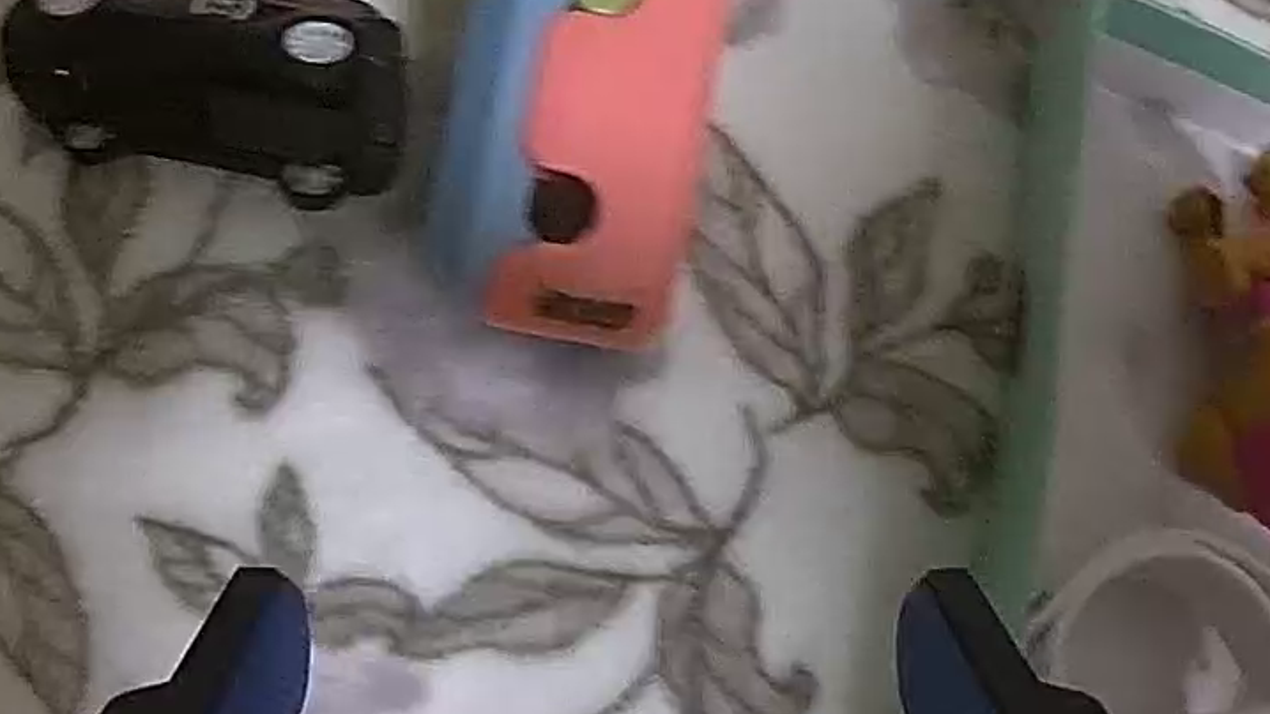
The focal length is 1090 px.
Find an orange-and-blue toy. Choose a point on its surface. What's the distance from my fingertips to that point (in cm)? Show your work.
Where the fingertips would meet: at (593, 590), depth ≈ 13.1 cm
Orange-and-blue toy: at (595, 30), depth ≈ 16.9 cm
Forward = object depth - fingertip depth = 16.9 - 13.1 = 3.8 cm
Right of the fingertips ≈ 0.0 cm
Down from the fingertips ≈ -7.9 cm
Distance = √(forward² + right² + down²) = √(3.8² + 0.0² + (-7.9)²) = 8.8 cm
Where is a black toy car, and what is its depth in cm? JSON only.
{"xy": [260, 78], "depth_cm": 16.4}
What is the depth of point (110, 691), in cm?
16.0
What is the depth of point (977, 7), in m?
0.221
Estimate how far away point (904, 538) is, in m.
0.189
